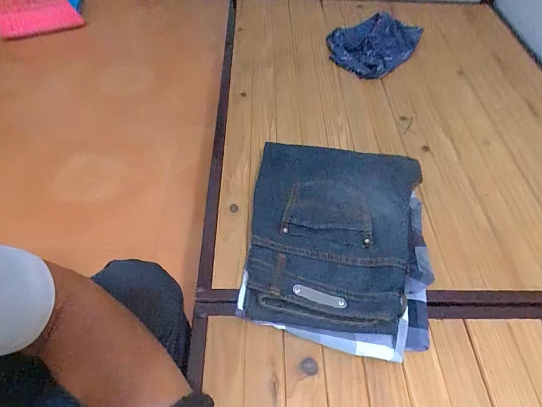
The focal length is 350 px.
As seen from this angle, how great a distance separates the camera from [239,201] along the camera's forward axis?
59.2cm

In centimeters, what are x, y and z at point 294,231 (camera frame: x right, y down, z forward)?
(3.4, 4.2, 52.8)

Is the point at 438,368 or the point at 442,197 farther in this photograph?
the point at 442,197

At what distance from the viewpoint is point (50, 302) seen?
0.296 m

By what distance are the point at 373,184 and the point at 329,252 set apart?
0.500ft

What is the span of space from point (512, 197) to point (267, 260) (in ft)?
1.513

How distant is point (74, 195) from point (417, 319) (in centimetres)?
115.5

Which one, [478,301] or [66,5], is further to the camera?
[66,5]

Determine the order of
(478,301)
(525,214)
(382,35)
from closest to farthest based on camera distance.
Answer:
(478,301)
(525,214)
(382,35)

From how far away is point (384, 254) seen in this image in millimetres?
491

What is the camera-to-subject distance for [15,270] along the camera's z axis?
279mm

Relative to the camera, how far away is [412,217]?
0.555m

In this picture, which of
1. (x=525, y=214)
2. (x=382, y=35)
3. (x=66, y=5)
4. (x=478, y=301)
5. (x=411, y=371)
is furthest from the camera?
(x=66, y=5)

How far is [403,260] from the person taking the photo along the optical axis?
491mm

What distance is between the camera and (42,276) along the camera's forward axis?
11.64 inches

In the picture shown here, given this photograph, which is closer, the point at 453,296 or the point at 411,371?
the point at 411,371

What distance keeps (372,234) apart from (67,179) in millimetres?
1119

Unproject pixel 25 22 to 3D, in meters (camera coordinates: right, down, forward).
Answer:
(-1.056, -0.779, 1.518)

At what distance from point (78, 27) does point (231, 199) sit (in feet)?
4.444

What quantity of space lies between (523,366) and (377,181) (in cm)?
31.7

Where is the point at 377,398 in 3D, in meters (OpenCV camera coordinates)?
(0.125, 0.231, 0.417)

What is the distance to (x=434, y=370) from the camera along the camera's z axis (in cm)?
44.8

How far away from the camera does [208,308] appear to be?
18.94 inches
